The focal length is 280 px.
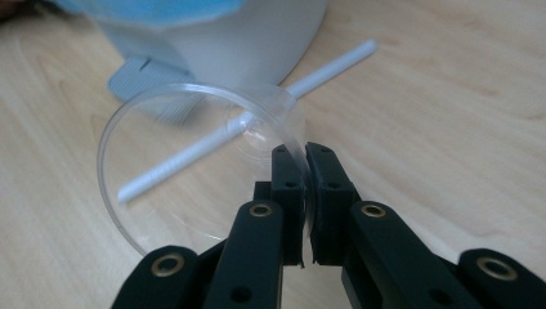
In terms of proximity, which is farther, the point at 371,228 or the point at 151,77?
the point at 151,77

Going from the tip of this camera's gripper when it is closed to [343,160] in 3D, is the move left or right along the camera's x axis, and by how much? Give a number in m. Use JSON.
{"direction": "right", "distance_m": 0.041}

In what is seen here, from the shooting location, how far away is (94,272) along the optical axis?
0.584 ft

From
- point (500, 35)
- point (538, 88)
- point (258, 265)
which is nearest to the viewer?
point (258, 265)

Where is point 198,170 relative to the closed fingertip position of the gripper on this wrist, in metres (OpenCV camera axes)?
(-0.061, 0.003, 0.086)

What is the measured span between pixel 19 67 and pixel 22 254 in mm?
188

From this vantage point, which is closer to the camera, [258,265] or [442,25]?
[258,265]

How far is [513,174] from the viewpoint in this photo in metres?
0.183

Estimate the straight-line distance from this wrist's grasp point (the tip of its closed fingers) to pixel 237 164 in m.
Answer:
0.092

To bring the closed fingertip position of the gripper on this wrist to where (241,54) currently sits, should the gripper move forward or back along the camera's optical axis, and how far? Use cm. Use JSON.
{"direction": "forward", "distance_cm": 6.0}

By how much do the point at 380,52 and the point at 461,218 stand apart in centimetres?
14.6

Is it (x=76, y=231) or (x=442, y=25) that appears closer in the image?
(x=76, y=231)

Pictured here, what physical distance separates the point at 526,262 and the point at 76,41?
404 millimetres

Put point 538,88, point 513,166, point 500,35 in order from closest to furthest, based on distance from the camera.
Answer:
1. point 513,166
2. point 538,88
3. point 500,35

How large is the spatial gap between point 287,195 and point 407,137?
15.6cm

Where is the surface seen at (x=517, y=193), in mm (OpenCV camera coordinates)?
(157, 25, 178)

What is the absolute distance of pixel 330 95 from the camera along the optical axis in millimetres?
223

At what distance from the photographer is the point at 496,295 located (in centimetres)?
4.9

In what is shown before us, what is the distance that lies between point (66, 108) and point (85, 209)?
0.332ft

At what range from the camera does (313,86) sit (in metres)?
0.225

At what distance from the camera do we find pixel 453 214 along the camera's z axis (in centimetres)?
17.6

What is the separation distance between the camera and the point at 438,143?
197 mm

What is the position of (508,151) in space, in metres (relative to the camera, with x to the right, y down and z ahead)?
(0.162, -0.003, 0.190)

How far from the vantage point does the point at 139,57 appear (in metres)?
0.218

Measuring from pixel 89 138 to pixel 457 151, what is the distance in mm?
280

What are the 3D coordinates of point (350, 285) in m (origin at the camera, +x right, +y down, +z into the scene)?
(0.021, 0.034, 0.072)

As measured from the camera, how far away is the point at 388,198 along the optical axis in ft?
0.602
